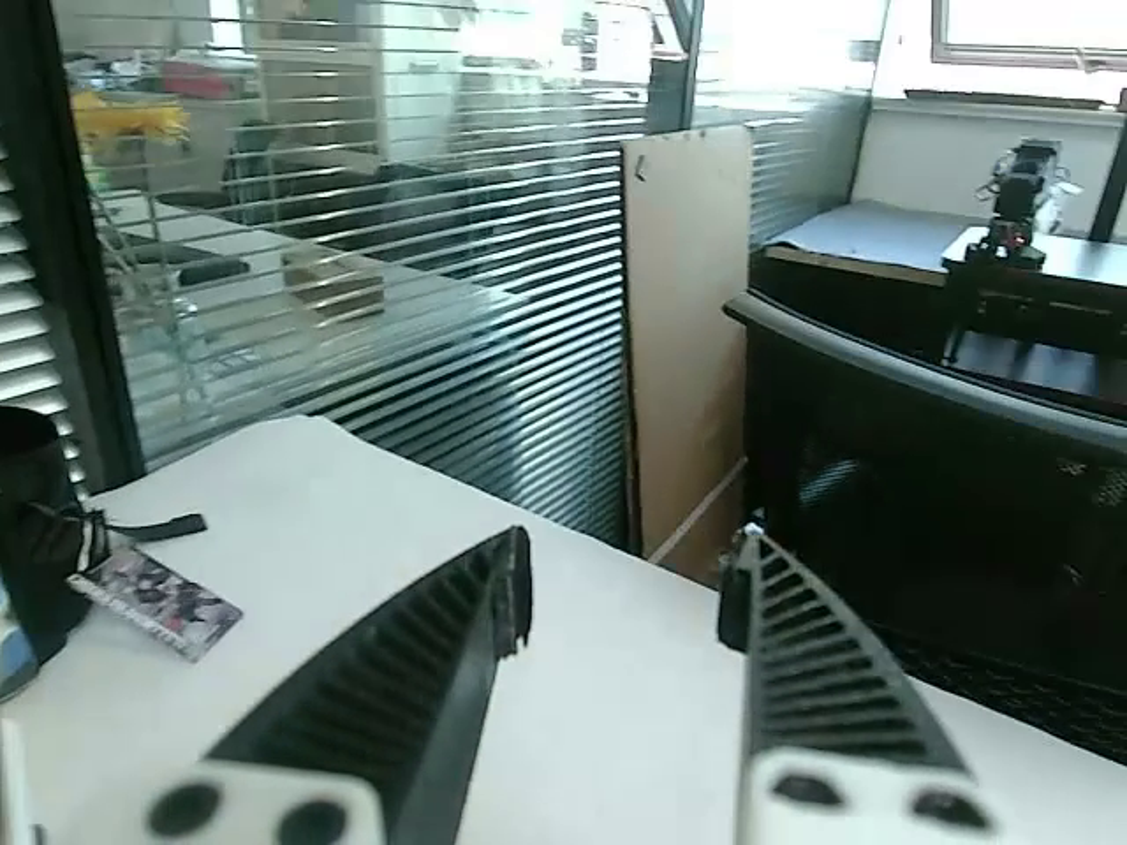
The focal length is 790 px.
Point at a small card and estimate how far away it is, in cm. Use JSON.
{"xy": [157, 602], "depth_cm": 52.9}
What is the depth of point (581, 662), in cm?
51.5
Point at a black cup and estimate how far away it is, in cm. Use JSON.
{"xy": [27, 546], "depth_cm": 48.0}
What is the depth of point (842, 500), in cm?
65.5
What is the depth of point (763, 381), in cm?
147.5
